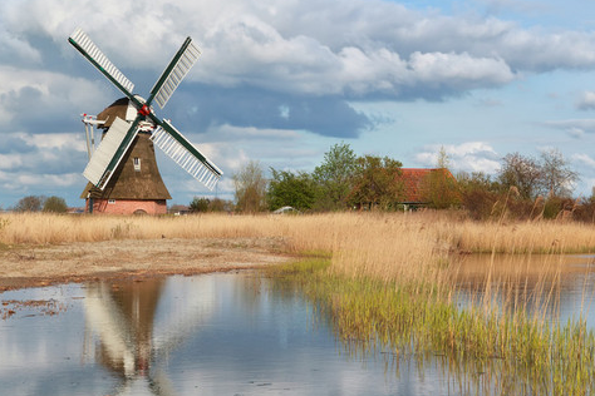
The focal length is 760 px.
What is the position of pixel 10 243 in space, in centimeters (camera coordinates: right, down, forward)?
(-1012, 162, 2665)

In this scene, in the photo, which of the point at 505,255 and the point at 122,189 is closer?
the point at 505,255

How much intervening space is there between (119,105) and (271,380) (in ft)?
128

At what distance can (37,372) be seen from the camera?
827 cm

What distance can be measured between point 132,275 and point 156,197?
2784cm

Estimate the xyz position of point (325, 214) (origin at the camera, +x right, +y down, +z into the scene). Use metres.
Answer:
(1.27, 0.77, 34.65)

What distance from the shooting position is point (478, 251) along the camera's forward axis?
2804cm

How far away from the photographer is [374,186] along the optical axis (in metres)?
46.1

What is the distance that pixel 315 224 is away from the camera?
29.0m

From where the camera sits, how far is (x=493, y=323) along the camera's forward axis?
31.4 ft

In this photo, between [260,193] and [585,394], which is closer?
[585,394]

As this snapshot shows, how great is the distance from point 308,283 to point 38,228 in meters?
15.0

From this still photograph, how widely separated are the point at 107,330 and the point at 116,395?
3.99 m

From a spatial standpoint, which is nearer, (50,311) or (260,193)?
(50,311)

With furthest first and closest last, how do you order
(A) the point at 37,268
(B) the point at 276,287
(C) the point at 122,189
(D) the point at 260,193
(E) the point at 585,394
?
(D) the point at 260,193, (C) the point at 122,189, (A) the point at 37,268, (B) the point at 276,287, (E) the point at 585,394

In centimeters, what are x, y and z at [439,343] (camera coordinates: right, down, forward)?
(185, 190, 1005)

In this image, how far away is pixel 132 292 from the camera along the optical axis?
15.9m

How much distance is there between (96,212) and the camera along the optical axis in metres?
44.2

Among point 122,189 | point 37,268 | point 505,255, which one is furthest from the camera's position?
point 122,189

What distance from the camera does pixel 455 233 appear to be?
27.6m

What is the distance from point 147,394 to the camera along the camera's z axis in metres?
7.49

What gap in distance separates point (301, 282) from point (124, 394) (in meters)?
10.4

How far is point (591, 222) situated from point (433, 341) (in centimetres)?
2699
